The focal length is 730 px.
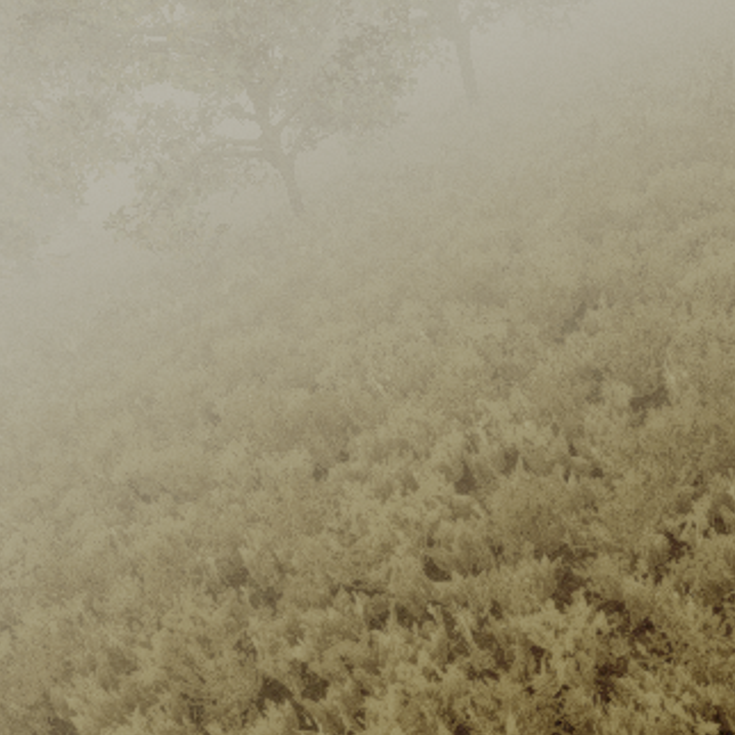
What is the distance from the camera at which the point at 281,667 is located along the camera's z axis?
16.1 feet

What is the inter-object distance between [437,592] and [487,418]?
6.07 ft

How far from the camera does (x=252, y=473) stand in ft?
24.6

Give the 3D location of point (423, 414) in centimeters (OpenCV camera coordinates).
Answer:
(57, 46, 690)

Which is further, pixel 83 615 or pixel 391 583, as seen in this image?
pixel 83 615

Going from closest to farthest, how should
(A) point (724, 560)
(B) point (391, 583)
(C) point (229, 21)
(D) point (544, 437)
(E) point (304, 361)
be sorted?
(A) point (724, 560), (B) point (391, 583), (D) point (544, 437), (E) point (304, 361), (C) point (229, 21)

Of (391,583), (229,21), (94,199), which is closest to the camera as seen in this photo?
(391,583)

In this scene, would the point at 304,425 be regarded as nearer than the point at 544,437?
No

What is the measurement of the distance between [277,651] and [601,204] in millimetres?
7608

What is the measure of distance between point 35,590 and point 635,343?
5.97m

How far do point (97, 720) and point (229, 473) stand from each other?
9.83 ft

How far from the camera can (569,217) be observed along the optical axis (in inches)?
400

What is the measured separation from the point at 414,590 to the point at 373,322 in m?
5.55

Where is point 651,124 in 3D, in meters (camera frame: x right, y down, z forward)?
(5.13, -4.31, 12.84)

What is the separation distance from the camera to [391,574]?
526 centimetres

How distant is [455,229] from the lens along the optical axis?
1231 centimetres

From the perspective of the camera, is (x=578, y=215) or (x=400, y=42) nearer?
(x=578, y=215)

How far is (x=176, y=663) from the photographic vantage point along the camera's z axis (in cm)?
512

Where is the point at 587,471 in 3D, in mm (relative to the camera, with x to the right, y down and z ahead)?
(1820, 854, 5755)

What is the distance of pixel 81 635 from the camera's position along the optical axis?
19.4 feet

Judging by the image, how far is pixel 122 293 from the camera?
666 inches

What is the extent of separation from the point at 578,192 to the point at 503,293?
2377 millimetres

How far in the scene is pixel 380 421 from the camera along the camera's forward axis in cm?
769
